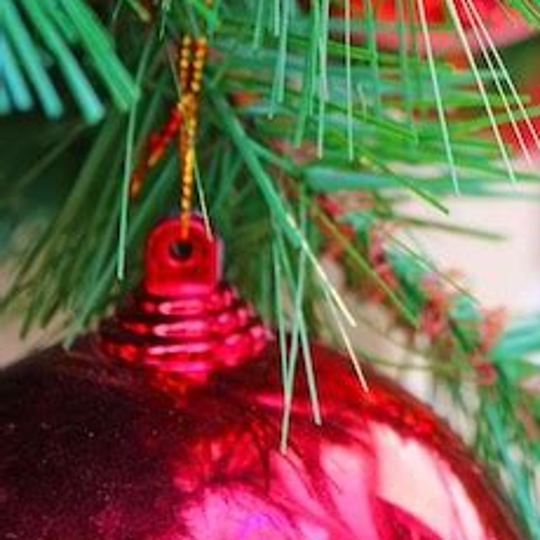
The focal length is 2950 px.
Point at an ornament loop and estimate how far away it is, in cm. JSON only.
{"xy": [184, 308], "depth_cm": 35.9}
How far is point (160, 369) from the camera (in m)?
0.352
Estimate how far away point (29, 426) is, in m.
0.340
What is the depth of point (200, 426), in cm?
34.2
